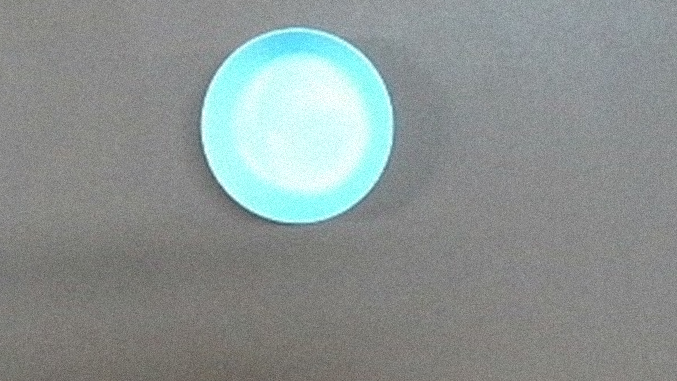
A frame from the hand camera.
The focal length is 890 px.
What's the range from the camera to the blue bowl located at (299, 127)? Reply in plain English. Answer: Depth: 586 mm.
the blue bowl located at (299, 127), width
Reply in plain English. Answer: 124 mm, roughly.
